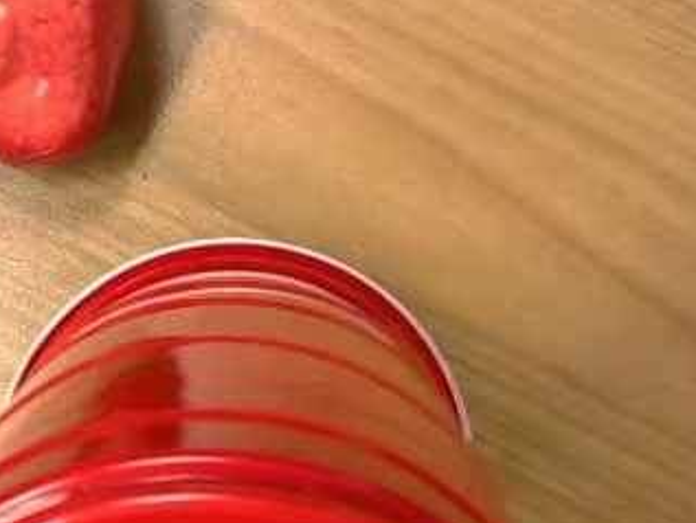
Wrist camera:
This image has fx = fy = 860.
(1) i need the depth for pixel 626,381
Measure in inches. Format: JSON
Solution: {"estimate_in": 8.2}
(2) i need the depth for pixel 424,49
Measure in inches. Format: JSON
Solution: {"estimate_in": 8.4}
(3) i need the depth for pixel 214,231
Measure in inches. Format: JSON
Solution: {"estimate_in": 7.9}
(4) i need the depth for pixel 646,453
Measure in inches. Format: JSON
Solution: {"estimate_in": 8.2}
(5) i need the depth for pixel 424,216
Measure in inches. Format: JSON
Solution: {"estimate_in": 8.2}
